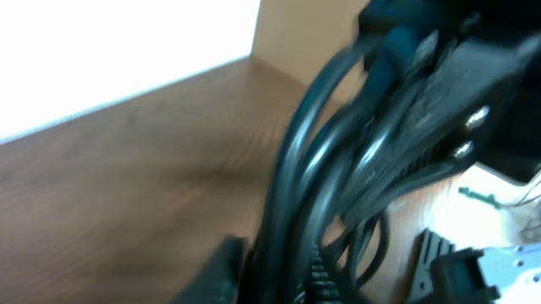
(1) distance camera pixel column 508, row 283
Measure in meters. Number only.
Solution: 0.284
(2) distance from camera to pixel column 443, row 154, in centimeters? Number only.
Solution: 12.3
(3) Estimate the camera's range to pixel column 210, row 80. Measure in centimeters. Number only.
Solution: 83.7
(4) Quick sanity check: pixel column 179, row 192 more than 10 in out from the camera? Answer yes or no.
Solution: Yes
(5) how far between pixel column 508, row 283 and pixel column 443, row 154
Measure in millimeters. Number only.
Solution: 270
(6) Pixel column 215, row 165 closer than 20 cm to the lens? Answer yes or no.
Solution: No
